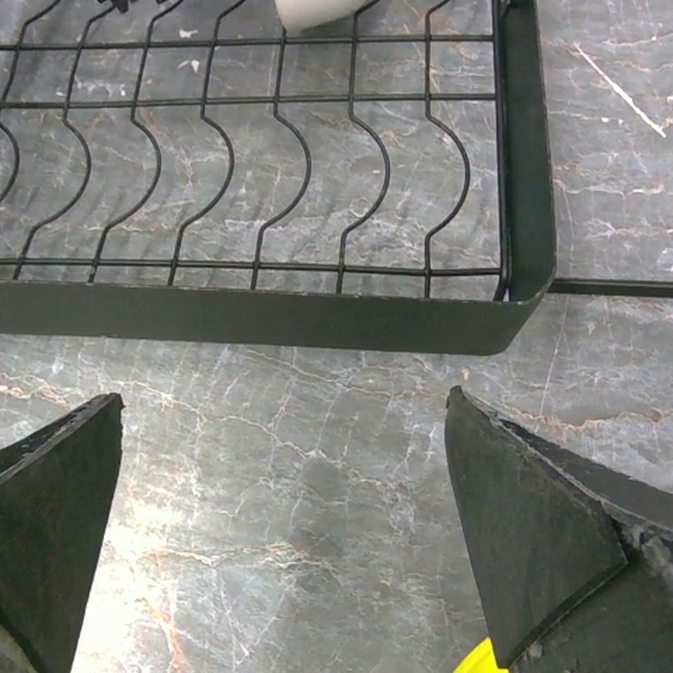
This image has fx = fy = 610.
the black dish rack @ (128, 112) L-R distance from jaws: 8 centimeters left
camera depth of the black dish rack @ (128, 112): 32 centimeters
